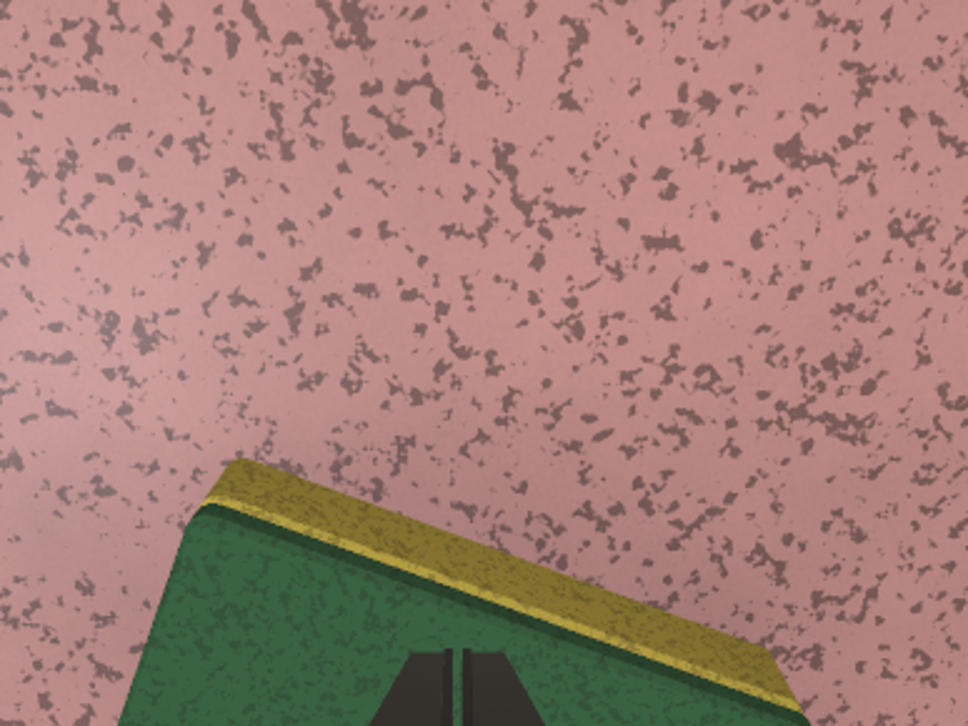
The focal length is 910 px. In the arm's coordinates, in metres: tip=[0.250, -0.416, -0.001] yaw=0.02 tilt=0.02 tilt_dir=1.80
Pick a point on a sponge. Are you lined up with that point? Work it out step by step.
Sponge: at (318, 657)
Spot straight below the gripper: (459, 510)
Error right in the picture ≈ -0.021 m
Error up in the picture ≈ -0.012 m
Picture right, in the arm's axes = (cos(yaw), sin(yaw)) = (cos(0.02), sin(0.02)) = (1.000, 0.020)
Picture up, in the arm's axes = (-sin(yaw), cos(yaw)) = (-0.020, 1.000)
Move = error right * picture right + error up * picture up = -0.021 * (1.000, 0.020) + (-0.012) * (-0.020, 1.000) = (-0.021, -0.012) m
Goal = tip + move = (0.250, -0.416) + (-0.021, -0.012) = (0.229, -0.428) m
Length of the move = sqrt((-0.021)^2 + (-0.012)^2) = 0.024 m
Lined up (within 0.02 m)? 0.024 >= 0.02, so no
